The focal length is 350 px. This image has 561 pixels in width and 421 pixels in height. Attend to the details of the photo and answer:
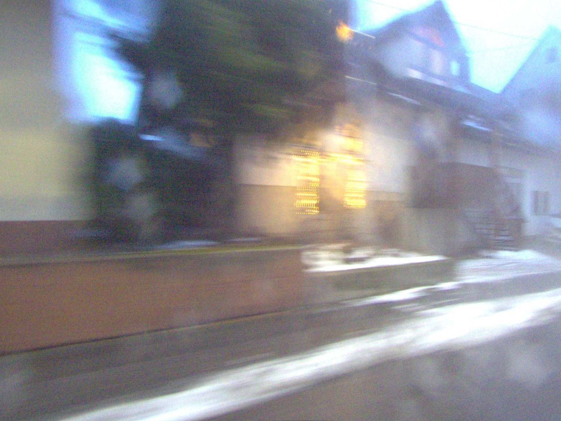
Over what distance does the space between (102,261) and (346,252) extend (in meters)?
3.73

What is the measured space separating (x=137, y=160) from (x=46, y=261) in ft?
5.76

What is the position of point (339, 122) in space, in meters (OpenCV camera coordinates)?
(0.81, -1.16, 4.73)

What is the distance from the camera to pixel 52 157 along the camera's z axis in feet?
14.3

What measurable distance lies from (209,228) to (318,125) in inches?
87.6

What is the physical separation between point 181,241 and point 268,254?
45.6 inches

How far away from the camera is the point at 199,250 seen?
4227 millimetres

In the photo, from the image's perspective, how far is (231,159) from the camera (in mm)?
5503

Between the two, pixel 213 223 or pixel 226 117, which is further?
pixel 213 223

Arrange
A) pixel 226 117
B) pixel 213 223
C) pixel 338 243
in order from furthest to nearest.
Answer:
pixel 338 243, pixel 213 223, pixel 226 117

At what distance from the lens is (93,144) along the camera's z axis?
4612mm

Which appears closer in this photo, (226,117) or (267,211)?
(226,117)

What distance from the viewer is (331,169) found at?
324 inches

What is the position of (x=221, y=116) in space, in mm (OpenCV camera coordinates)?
(-730, -1125, 4404)

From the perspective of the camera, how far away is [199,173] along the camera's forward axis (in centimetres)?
829

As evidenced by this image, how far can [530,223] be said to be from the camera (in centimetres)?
1513

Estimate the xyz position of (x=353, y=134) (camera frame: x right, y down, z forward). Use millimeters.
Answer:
(1915, -1917, 8979)

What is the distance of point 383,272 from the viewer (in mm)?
5790

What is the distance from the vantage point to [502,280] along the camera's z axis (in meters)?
6.67

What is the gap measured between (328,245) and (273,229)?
1.45 metres

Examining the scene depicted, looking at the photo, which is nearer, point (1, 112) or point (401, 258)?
point (1, 112)

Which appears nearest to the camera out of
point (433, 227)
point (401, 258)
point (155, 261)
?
point (155, 261)

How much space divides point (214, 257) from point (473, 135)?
11208mm
